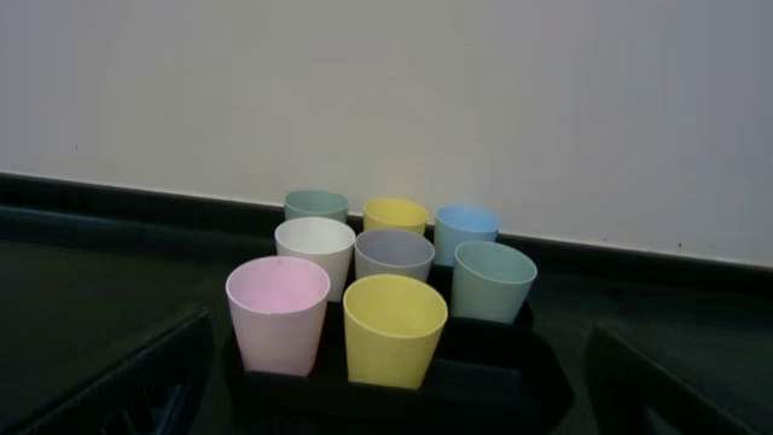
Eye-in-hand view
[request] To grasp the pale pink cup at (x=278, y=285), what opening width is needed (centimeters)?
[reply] ~6.5 cm
